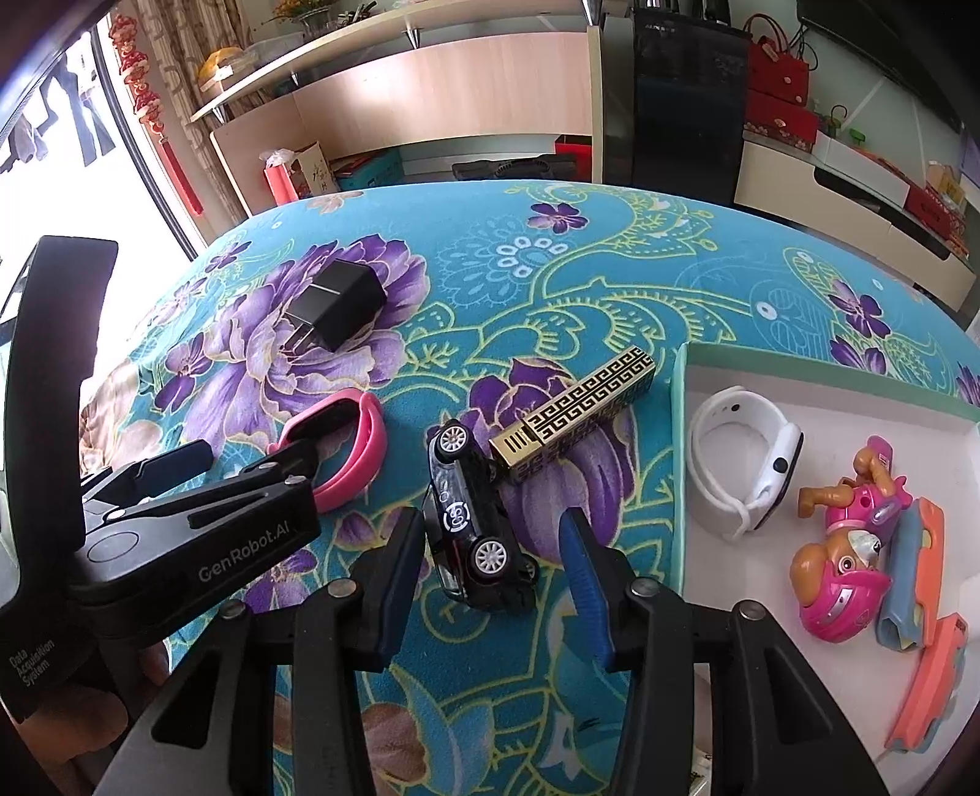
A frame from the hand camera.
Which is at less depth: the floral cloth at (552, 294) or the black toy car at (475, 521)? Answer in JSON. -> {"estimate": "black toy car"}
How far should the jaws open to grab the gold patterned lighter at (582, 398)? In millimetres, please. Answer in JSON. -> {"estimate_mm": 19}
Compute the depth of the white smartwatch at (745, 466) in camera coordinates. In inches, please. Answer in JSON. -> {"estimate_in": 5.2}
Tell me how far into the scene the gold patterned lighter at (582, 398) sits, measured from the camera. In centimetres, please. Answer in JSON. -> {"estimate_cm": 14.5}
